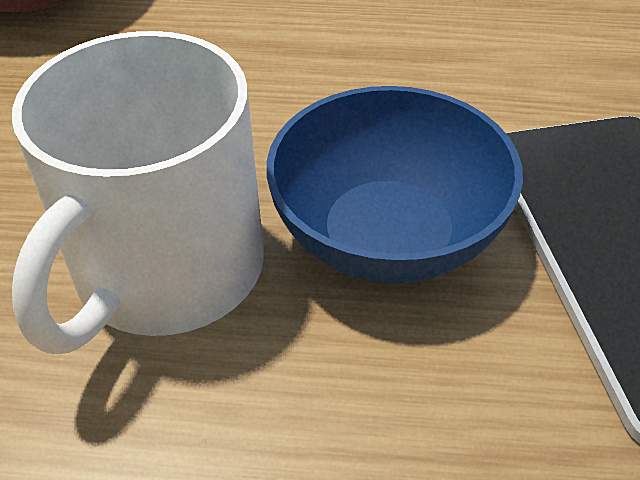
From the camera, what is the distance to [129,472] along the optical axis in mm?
264

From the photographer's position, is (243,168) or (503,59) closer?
(243,168)

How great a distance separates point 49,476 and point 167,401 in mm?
45

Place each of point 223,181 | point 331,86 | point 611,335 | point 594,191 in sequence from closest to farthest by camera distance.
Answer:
1. point 223,181
2. point 611,335
3. point 594,191
4. point 331,86

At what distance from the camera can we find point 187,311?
29.3cm

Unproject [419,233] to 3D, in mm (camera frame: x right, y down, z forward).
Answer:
(41, -3, 328)

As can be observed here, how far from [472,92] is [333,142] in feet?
0.307

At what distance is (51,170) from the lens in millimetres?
245

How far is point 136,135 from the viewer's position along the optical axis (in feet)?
1.055

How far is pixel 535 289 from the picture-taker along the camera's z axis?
312 mm

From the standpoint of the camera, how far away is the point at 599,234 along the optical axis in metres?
0.320

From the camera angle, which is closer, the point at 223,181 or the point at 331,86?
the point at 223,181

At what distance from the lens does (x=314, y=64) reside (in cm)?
41.5

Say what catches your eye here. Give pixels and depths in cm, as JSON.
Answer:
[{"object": "mug", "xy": [144, 219], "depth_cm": 25.4}]

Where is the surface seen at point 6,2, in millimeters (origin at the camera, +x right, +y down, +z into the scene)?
(-165, -125, 421)

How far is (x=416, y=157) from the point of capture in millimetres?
347

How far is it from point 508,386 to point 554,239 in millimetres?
69

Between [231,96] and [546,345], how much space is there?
0.147 metres
